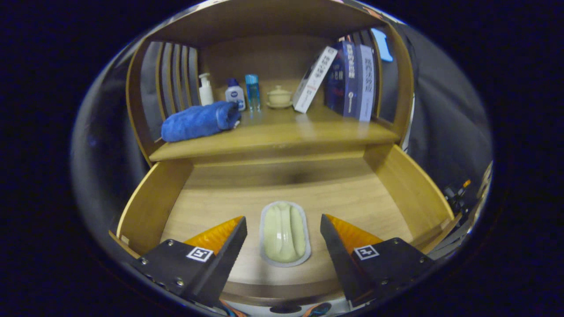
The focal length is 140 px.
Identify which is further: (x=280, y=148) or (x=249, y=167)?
(x=249, y=167)

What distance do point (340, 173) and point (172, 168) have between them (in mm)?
402

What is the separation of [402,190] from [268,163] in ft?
1.078

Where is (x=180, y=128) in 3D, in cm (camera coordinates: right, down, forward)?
(-20.9, -8.3, 22.6)

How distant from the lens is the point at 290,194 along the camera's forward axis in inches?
11.06

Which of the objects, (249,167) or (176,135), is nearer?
(176,135)

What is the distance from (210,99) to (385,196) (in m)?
0.579

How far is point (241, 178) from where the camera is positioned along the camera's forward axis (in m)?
0.323

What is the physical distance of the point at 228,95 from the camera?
38.4 centimetres

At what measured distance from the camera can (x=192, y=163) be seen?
13.44 inches

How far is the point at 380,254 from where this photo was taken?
5.7 cm

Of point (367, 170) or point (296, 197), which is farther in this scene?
point (367, 170)

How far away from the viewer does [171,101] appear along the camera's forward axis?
9.71 inches

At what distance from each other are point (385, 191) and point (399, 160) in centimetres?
9.0

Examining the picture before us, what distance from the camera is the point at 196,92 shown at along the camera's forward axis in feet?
1.166

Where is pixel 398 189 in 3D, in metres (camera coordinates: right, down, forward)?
(0.240, 0.062, 0.229)

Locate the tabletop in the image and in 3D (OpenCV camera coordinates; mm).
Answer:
[282, 134], at (-5, -61, 249)

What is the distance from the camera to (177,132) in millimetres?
228

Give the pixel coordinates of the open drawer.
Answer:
(150, 207)
